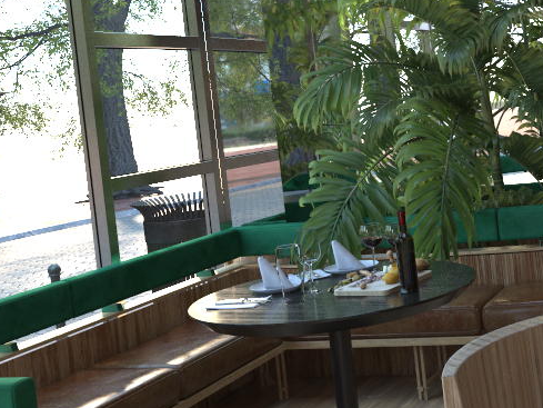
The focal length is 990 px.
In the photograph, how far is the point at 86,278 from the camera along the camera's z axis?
4.50 m

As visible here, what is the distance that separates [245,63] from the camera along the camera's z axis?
5599 millimetres

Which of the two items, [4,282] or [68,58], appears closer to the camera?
[4,282]

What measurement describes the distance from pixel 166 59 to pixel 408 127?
140 centimetres

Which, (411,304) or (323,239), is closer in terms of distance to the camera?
(411,304)

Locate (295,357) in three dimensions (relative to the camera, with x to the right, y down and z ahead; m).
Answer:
(0.14, 0.84, 5.56)

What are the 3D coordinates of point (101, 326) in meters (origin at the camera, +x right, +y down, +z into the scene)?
(-0.72, 0.53, 4.59)

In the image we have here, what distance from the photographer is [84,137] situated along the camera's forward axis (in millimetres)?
4859

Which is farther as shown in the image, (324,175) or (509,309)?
(324,175)

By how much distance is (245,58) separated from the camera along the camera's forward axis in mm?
5595

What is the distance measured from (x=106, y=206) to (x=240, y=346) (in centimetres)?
93

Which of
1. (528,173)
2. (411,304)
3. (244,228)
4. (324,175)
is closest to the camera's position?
(411,304)

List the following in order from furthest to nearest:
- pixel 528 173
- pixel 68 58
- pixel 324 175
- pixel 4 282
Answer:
pixel 528 173 > pixel 324 175 > pixel 68 58 > pixel 4 282

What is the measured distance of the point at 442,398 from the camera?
4.76 meters

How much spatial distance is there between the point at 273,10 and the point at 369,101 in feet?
2.77

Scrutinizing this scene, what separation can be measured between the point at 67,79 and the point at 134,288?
3.33 feet

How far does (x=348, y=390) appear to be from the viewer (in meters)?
3.86

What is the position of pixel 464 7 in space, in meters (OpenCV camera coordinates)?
(1.09, -1.12, 5.49)

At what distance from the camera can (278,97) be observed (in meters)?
5.61

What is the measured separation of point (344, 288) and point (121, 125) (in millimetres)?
1853

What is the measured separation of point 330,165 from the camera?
208 inches

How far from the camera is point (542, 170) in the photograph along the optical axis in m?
5.36

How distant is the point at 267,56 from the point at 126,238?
1269mm
